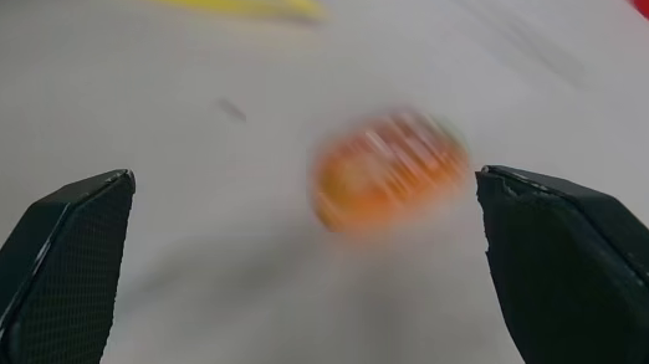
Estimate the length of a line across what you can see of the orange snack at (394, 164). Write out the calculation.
Real size ≈ 7.3 cm
Edge pixels: (316, 209), (449, 134)
Size in the image = √((449 − 316)² + (209 − 134)²) = 153 px
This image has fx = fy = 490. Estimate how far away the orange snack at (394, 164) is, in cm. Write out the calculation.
Distance = focal length × real size / size in the image = 490 × 7.3 / 153 = 23.4 cm
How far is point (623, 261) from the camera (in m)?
0.063
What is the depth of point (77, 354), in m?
0.072
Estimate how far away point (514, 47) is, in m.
0.333
